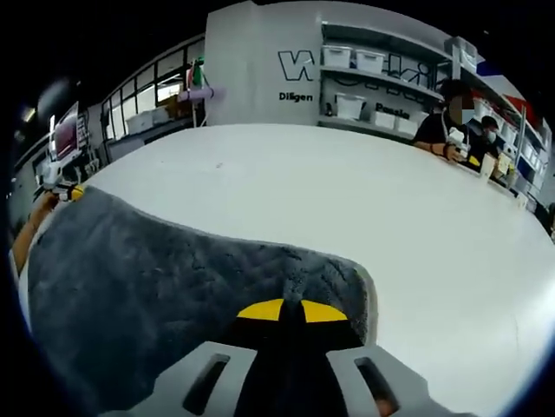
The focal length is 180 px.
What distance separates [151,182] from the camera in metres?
0.295

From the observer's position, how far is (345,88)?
73.41 inches

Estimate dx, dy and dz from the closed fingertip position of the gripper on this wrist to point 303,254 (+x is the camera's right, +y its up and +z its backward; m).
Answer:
(0.001, 0.024, -0.024)

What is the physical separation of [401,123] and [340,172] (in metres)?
1.873

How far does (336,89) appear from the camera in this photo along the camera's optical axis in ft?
6.224

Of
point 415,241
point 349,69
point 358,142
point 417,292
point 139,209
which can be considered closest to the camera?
point 417,292

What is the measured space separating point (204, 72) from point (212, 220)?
116.40 inches

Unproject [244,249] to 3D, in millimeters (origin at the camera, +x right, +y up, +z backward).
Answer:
(-39, -29, -160)

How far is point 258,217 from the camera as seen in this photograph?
0.209 m

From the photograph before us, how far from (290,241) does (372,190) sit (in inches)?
6.95

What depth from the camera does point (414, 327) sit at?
0.098 metres

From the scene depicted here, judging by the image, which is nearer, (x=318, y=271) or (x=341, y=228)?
(x=318, y=271)

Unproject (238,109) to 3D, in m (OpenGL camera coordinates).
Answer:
(-0.703, 1.545, -2.237)

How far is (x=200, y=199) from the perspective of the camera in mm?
240

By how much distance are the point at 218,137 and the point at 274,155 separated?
1.086 ft

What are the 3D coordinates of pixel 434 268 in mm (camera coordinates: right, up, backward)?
(154, -54, -143)

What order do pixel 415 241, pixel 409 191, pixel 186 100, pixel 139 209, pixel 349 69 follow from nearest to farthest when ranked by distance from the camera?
pixel 415 241
pixel 139 209
pixel 409 191
pixel 349 69
pixel 186 100

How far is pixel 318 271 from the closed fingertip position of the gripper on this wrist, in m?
0.021

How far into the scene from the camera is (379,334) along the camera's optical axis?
98 millimetres

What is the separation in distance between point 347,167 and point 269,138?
30.1cm

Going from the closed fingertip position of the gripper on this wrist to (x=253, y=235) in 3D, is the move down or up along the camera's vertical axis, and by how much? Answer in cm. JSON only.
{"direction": "up", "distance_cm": 3.6}

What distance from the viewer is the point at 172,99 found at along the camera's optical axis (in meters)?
1.912

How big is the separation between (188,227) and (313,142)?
448 mm

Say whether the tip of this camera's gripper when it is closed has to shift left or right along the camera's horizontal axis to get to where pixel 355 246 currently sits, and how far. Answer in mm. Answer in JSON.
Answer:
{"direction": "right", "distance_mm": 56}

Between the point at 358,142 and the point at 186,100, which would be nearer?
the point at 358,142

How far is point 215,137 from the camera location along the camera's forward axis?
0.594 meters

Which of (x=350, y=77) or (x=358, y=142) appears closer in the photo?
(x=358, y=142)
